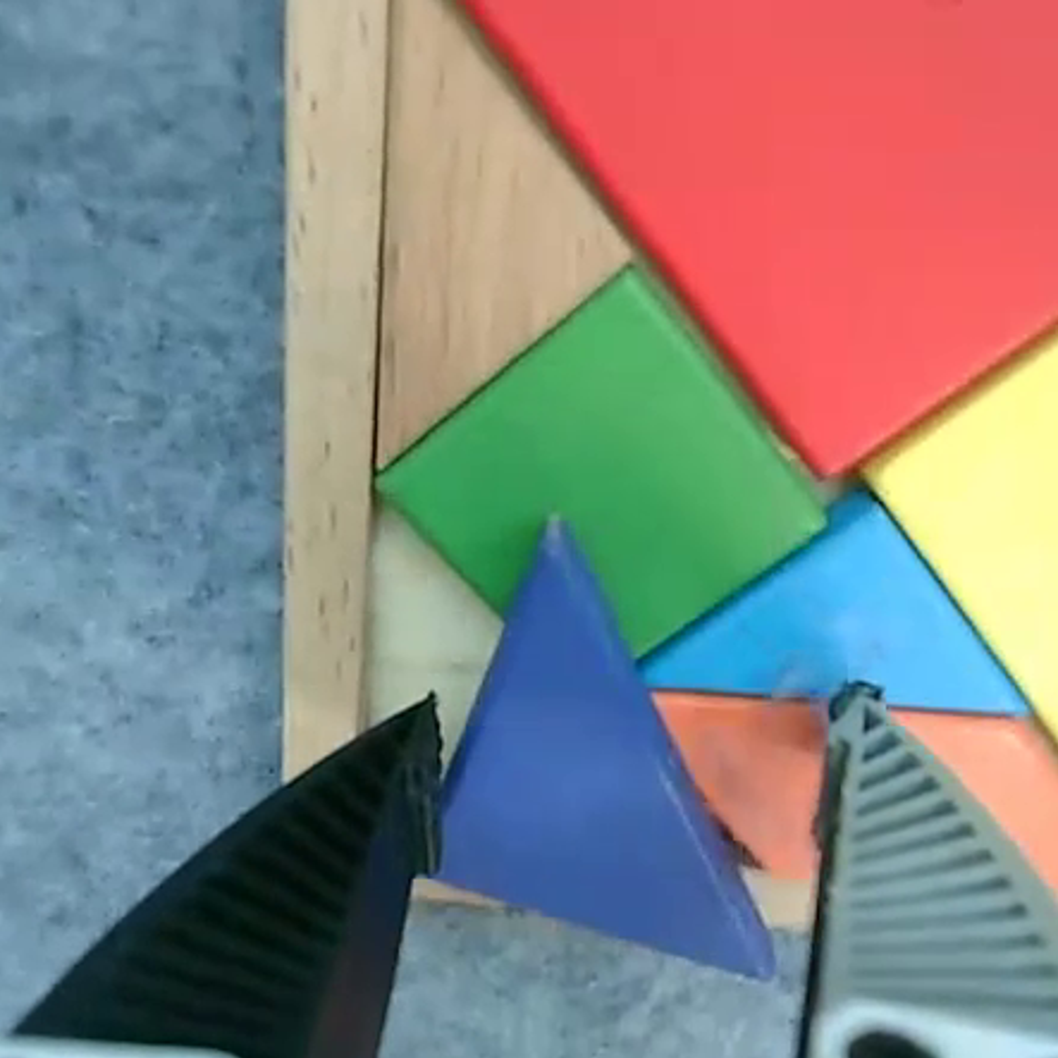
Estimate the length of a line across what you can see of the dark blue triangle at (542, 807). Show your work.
True size ≈ 2.9 cm
Endpoints: (443, 857), (672, 743)
Apparent size = √((672 − 443)² + (857 − 743)²) = 256 px
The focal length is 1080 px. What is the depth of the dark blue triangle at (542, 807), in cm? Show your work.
Distance from the camera = focal length × true size / apparent size = 1080 × 2.9 / 256 = 12.2 cm
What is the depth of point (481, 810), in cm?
11.9
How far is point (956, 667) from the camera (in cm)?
12.3
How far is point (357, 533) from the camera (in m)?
0.118
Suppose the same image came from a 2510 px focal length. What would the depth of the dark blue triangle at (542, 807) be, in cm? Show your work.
Distance from the camera = focal length × true size / apparent size = 2510 × 2.9 / 256 = 28.4 cm
